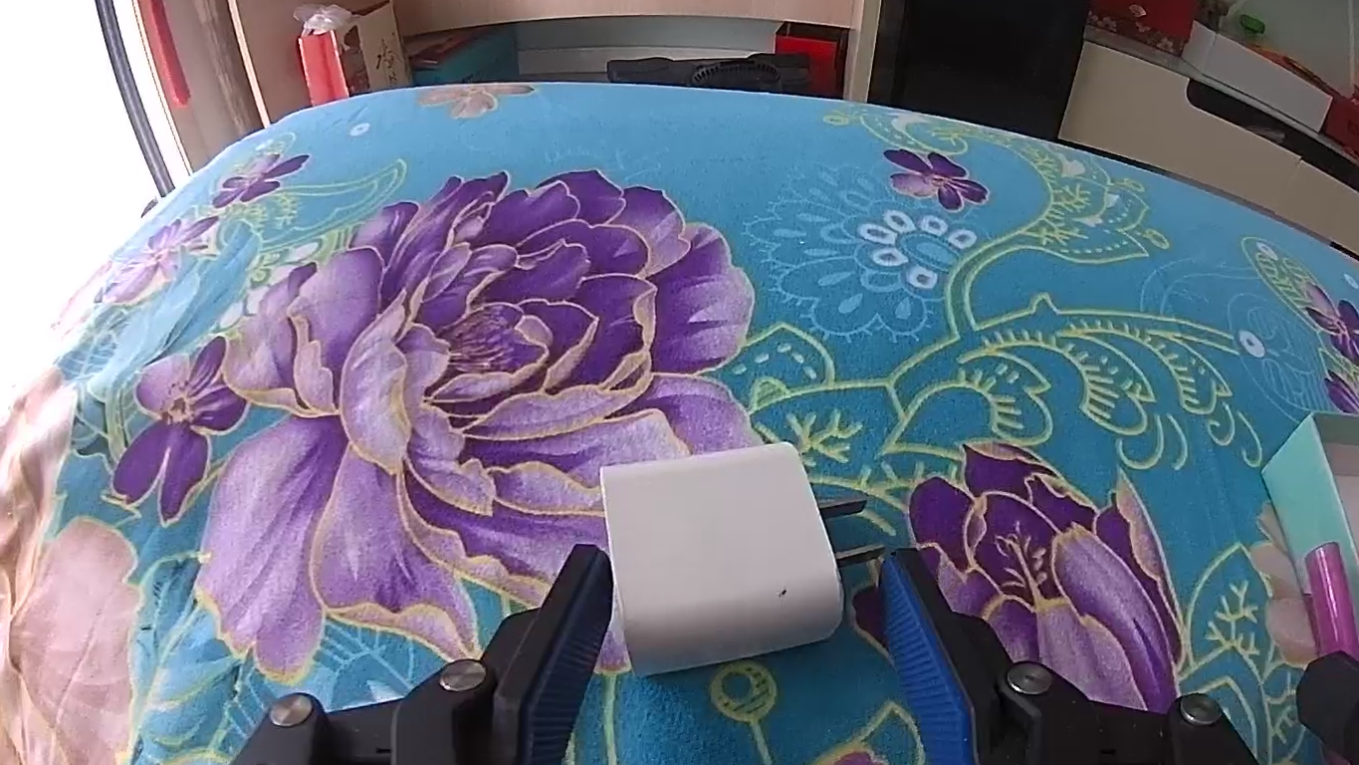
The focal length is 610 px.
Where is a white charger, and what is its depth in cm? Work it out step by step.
Pixel: (720, 551)
Edges: (613, 573), (826, 535)
Size in pixels = sqrt((826 - 613)^2 + (573 - 535)^2) = 216 px
Real size ≈ 4.1 cm
Depth = focal length * real size / size in pixels = 610 * 4.1 / 216 = 11.6 cm
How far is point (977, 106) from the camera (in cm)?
102.9
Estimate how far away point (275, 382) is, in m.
0.163
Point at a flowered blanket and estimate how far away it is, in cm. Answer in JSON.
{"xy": [317, 434], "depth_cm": 15.2}
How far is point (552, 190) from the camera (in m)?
0.236
